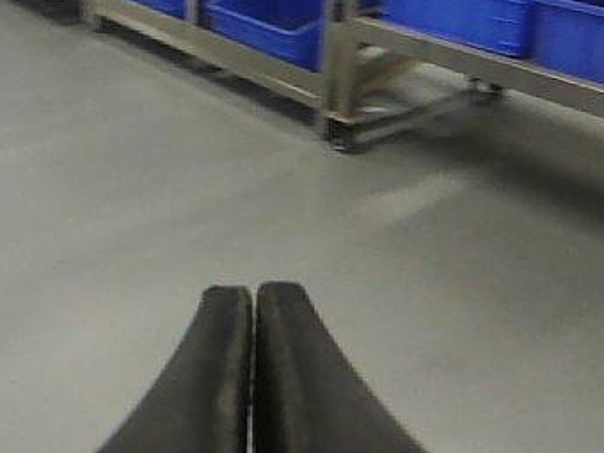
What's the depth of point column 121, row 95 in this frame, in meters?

about 2.823 meters

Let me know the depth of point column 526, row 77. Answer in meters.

about 2.006 meters

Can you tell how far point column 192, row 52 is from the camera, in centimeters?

about 298.7 centimeters

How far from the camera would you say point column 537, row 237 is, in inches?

about 83.9 inches

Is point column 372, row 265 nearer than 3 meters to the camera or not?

yep

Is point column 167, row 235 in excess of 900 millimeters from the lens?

yep

